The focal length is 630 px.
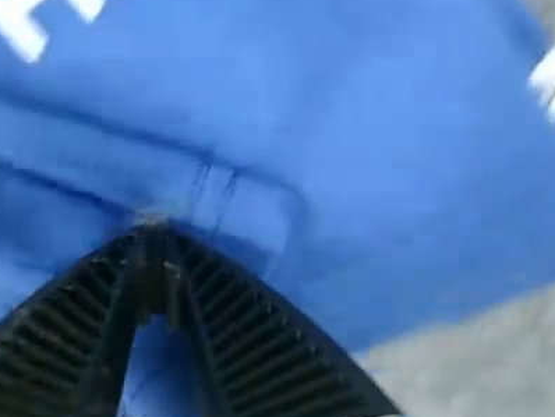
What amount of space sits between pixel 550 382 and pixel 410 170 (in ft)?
0.275

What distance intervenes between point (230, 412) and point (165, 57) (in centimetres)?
7.2

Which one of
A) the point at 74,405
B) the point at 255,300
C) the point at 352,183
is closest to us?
the point at 74,405

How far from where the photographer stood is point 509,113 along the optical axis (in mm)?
138

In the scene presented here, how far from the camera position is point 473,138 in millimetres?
140

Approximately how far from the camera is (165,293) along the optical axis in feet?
0.402

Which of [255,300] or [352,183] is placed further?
[352,183]

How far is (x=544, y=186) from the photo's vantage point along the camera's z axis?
0.487 feet

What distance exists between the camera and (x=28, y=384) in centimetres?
8.8

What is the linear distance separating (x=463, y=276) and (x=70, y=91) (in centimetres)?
10.0

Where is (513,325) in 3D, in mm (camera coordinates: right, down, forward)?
(60, 29, 173)

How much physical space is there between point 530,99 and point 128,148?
3.29 inches

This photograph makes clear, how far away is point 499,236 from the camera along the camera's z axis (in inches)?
6.09

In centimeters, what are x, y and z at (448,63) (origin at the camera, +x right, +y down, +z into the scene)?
(3.4, -2.9, 13.2)

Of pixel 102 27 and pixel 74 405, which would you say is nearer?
pixel 74 405

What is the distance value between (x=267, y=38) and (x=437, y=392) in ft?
0.370

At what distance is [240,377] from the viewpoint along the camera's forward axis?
9.5cm

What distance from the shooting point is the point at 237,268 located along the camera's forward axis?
0.117 meters

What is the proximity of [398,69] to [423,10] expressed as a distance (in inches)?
0.48

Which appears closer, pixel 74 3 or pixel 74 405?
pixel 74 405

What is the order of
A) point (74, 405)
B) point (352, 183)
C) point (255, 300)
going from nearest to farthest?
point (74, 405)
point (255, 300)
point (352, 183)

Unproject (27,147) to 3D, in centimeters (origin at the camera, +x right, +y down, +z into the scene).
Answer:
(-5.1, -1.2, 12.4)

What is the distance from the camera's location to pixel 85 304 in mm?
106
